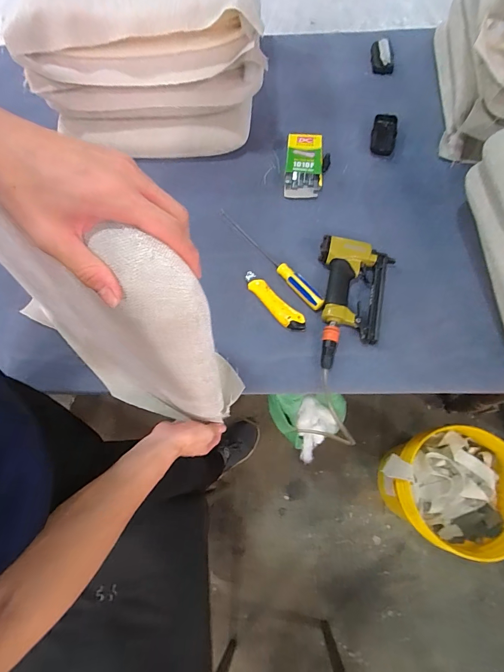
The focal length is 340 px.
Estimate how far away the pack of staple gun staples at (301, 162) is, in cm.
74.7
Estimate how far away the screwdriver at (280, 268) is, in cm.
66.9
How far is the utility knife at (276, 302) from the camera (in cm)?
64.1
